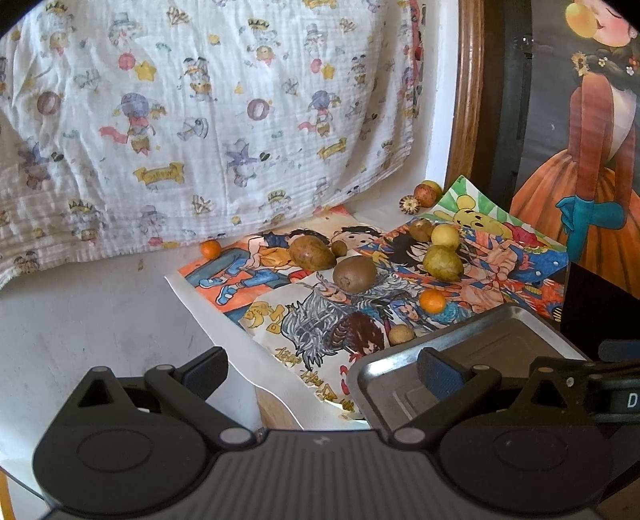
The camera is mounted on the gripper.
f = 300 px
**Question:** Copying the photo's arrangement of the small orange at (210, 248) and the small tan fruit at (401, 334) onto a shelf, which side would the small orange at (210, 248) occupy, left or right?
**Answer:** left

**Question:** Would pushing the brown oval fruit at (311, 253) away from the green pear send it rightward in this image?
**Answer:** no

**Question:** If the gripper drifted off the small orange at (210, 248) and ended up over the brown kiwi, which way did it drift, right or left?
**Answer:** right

